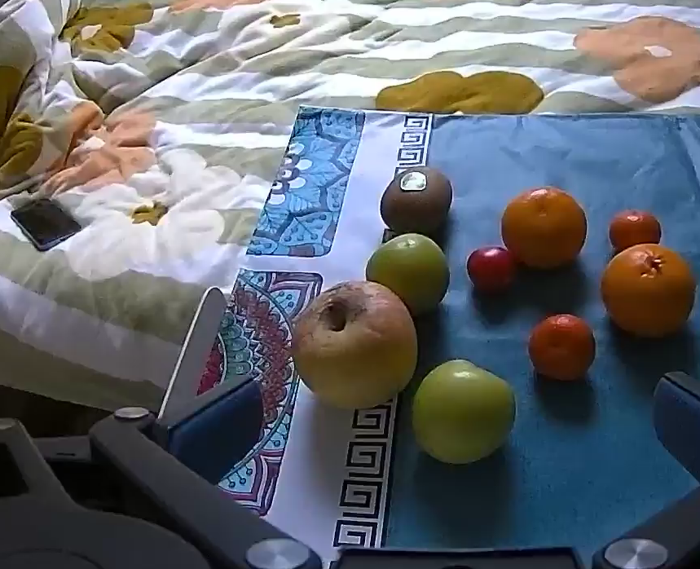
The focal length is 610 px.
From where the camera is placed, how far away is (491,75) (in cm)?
91.1

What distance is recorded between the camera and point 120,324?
0.728m

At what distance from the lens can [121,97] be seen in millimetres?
1078

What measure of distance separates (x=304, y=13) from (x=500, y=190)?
2.822 feet

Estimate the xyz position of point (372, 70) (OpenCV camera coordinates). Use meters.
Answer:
(0.032, -0.368, 1.008)

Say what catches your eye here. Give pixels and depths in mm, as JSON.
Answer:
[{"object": "blue cloth", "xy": [591, 460], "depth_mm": 314}]

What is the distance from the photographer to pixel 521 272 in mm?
412

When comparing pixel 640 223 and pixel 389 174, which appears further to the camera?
pixel 389 174

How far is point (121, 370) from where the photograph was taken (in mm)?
740

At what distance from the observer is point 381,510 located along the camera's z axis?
320 mm

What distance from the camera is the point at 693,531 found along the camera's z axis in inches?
2.24

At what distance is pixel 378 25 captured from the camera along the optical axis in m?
1.113

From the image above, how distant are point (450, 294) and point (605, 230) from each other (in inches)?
5.14

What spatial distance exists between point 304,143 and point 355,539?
14.18 inches

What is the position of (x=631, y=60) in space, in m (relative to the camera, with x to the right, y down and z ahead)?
(0.467, -0.378, 0.897)

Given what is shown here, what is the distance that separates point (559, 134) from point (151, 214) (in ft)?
1.932

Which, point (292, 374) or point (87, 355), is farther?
point (87, 355)

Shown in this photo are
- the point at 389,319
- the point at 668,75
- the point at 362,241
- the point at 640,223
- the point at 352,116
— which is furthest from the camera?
the point at 668,75
